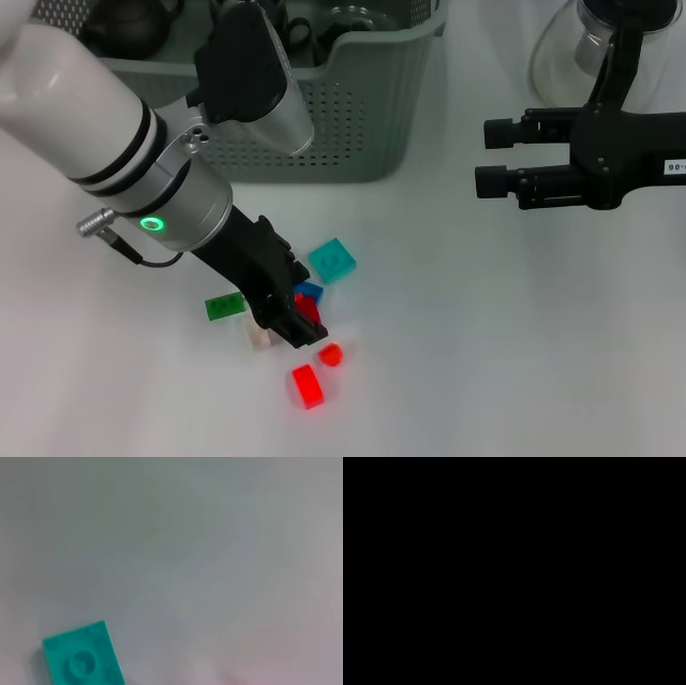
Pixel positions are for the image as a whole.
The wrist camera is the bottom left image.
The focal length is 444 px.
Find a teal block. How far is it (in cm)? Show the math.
Pixel: (83, 660)
Edges: (48, 672), (114, 652)
Apparent span = √((114 − 48)² + (672 − 652)²) = 69 px
Actual span ≈ 3.2 cm
Distance = focal length × actual span ÷ apparent span = 444 × 3.2 ÷ 69 = 20.6 cm
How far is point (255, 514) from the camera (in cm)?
27.8
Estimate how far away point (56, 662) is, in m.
0.209
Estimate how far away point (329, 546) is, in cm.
27.8
